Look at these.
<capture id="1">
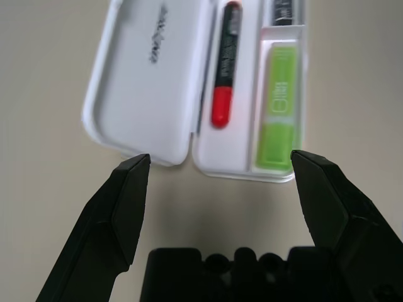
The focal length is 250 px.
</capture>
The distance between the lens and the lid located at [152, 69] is 19.1 centimeters.
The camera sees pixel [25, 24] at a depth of 29.5 centimeters.
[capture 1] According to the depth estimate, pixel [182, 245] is 19.8 centimeters from the camera.
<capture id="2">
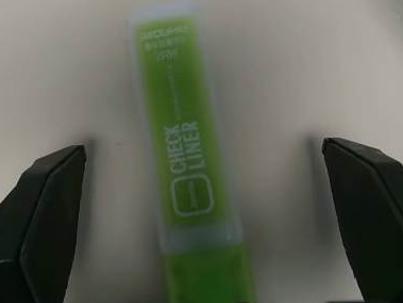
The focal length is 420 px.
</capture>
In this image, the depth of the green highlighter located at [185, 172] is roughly 13.5 centimeters.
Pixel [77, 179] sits 11.7 centimeters from the camera.
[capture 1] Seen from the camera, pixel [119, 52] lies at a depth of 16.8 centimeters.
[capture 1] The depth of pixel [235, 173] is 20.4 centimeters.
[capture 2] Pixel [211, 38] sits 14.1 centimeters from the camera.
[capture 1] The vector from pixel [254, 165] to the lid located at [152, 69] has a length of 11.0 centimeters.
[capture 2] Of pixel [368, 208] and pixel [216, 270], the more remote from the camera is pixel [216, 270].
